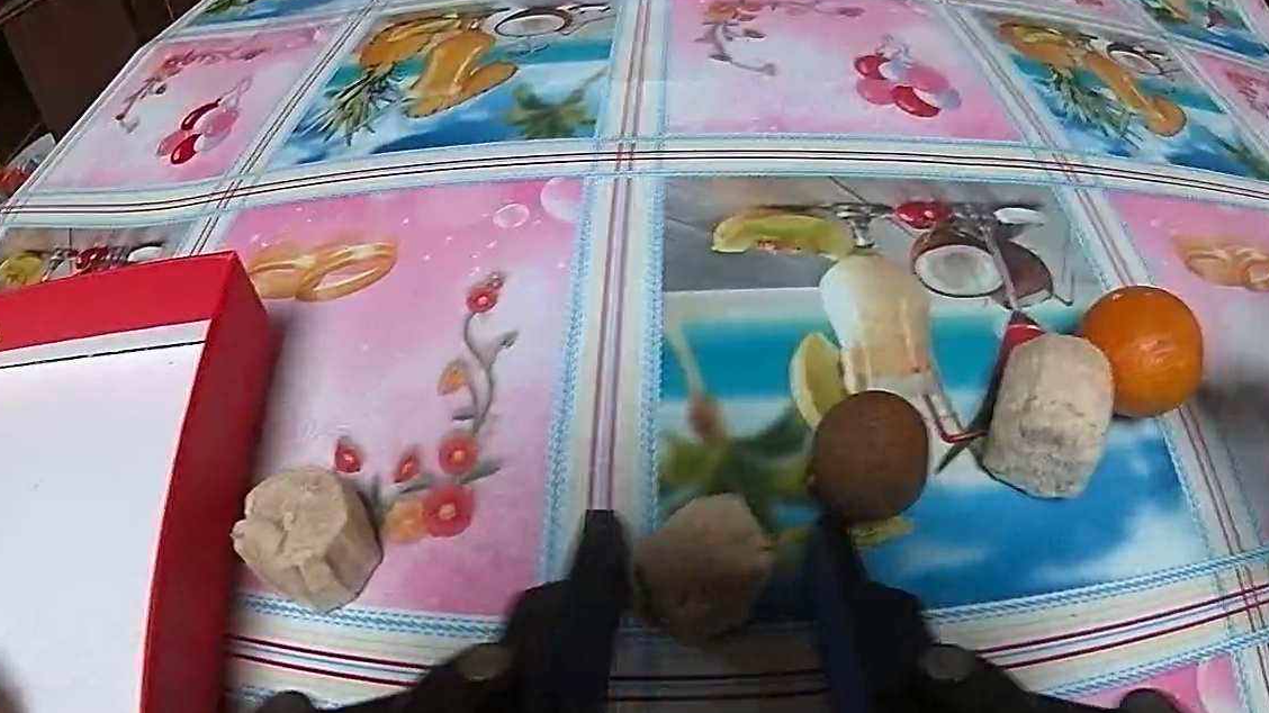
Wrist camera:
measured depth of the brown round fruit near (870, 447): 11.7 centimeters
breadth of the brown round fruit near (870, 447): 2.1 centimeters
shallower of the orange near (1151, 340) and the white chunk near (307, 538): The white chunk
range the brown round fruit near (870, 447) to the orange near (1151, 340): 7.3 centimeters
